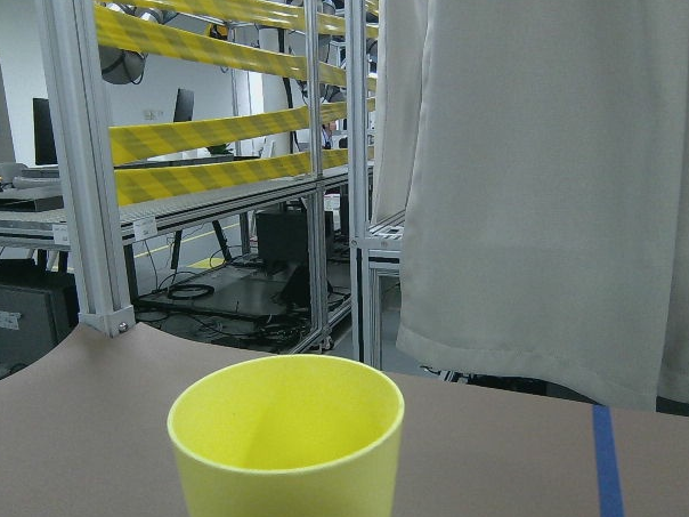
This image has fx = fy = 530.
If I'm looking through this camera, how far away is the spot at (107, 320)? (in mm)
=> 471 millimetres
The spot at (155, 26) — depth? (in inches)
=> 55.1 inches
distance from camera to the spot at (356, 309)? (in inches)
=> 40.9 inches
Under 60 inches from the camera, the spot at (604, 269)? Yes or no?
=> yes
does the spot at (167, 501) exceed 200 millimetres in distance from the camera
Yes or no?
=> yes
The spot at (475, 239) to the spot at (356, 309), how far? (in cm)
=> 27.3 centimetres
